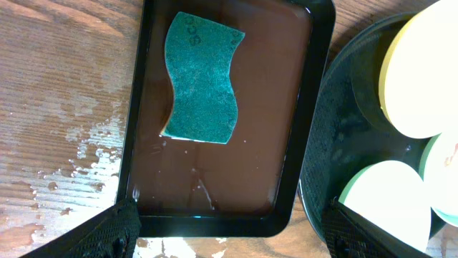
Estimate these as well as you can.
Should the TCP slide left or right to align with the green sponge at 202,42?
Left
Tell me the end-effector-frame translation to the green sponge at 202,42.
2.6 centimetres to the left, 5.0 centimetres up, 15.8 centimetres forward
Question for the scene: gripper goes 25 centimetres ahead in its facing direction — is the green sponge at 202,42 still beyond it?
No
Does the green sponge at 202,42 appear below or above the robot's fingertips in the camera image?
Above
